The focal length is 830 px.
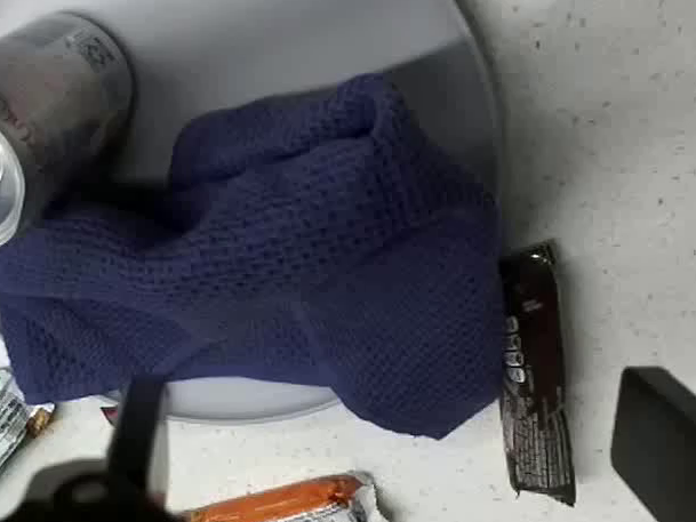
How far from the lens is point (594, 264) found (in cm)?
37.9

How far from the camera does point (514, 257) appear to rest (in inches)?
14.38

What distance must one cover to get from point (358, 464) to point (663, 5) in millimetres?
259

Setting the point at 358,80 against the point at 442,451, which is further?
the point at 442,451

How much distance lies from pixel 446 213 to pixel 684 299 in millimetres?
154

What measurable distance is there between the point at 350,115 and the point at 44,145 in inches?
4.00

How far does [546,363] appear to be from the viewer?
0.374 meters

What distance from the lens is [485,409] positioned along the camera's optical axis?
1.389 ft

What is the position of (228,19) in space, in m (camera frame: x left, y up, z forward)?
(0.048, 0.094, 0.330)

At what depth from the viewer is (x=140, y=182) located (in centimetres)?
36.8

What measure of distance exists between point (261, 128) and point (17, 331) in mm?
177

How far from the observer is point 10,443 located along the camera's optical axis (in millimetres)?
432

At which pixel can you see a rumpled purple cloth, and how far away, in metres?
(286, 273), 0.278 metres

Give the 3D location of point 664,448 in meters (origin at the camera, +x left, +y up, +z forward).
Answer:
(-0.053, -0.032, 0.148)

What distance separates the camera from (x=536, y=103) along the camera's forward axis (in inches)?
13.58

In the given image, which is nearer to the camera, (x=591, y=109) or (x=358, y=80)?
(x=358, y=80)

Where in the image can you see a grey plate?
[238,1]

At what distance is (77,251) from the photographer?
0.956 ft

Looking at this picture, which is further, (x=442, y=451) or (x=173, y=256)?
(x=442, y=451)
